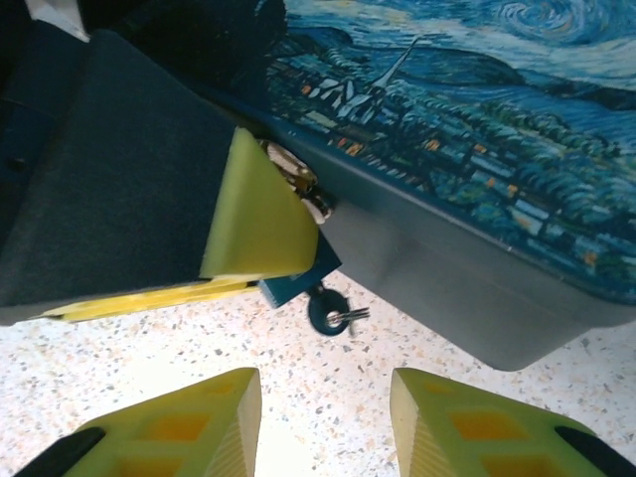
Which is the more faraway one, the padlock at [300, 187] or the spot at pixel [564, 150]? The padlock at [300, 187].
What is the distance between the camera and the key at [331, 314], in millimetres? 116 mm.
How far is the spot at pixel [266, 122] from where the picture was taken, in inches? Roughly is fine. 4 in.
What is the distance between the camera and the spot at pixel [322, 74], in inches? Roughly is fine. 4 in.
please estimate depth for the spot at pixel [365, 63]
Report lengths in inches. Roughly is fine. 4 in.
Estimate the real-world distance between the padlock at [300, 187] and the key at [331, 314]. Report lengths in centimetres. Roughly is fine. 4 cm.
